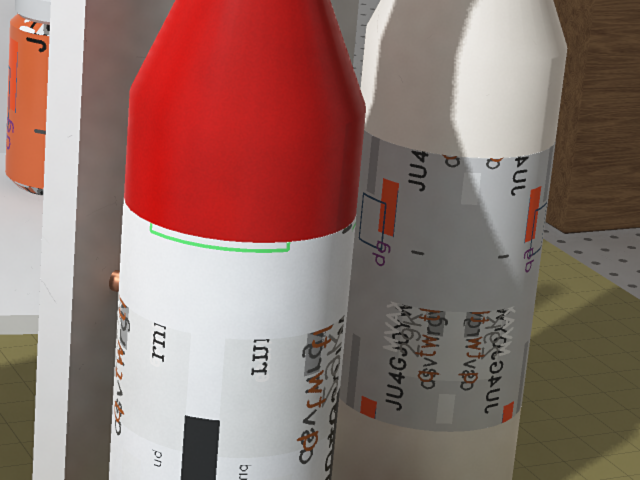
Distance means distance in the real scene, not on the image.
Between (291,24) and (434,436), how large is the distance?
8.41 inches

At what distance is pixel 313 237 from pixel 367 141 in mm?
127

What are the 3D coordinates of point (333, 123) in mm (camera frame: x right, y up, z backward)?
(4, 36, -600)

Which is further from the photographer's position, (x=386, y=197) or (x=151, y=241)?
(x=386, y=197)

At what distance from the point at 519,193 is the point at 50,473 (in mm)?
204

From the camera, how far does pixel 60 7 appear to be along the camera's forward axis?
0.671 metres

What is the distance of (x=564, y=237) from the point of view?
3284 mm

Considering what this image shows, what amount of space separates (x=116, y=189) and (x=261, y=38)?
0.143 meters

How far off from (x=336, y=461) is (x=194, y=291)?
0.187 meters

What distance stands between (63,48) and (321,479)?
0.570ft

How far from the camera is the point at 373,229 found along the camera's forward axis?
73.2cm

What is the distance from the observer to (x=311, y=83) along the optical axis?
59.5cm

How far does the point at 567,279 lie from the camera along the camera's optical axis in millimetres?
1038

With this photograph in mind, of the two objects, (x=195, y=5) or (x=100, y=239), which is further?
(x=100, y=239)

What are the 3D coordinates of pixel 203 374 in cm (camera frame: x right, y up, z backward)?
(-3.7, -4.3, -61.5)

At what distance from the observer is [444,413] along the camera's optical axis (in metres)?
0.742

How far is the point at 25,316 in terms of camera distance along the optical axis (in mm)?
901

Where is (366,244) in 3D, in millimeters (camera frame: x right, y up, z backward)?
(18, -2, -736)

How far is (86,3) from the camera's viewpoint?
0.667 metres

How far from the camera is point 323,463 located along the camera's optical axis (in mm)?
648
